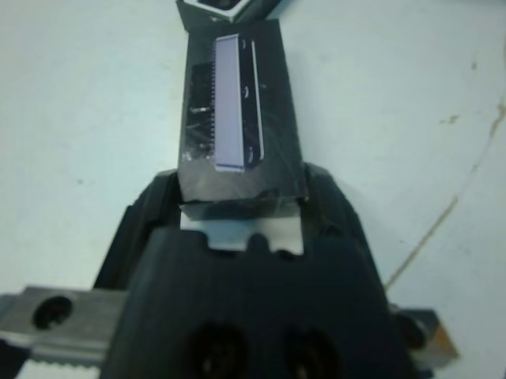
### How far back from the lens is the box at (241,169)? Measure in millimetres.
Approx. 99 mm.

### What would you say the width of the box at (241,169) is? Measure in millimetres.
Approx. 52 mm.

